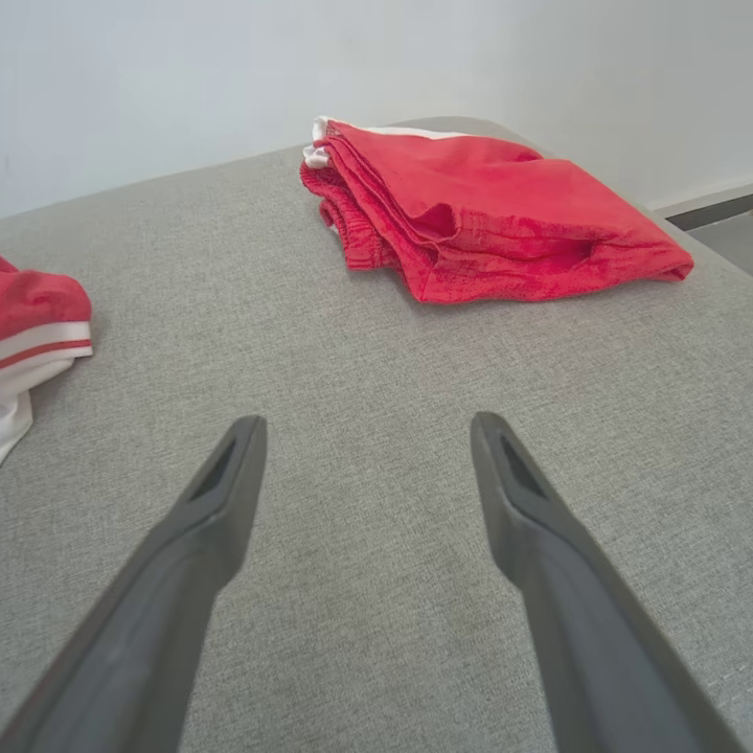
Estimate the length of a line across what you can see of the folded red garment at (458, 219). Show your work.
Actual size ≈ 19.3 cm
Opposite edges: (321, 204), (677, 243)
Size in the image = √((677 - 321)² + (243 - 204)²) = 358 px
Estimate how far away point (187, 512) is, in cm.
8.3
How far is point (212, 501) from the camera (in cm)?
8.5
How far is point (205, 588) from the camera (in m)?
0.078
